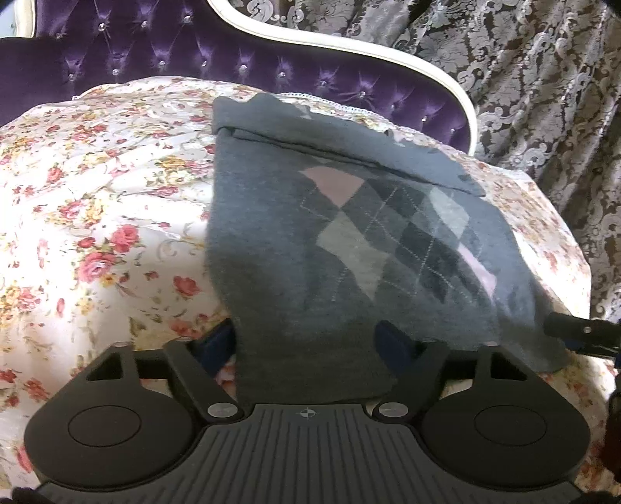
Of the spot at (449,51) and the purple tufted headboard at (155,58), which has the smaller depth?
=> Looks like the purple tufted headboard at (155,58).
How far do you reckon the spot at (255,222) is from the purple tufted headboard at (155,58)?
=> 21.6 in
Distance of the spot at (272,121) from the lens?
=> I'd say 13.8 in.
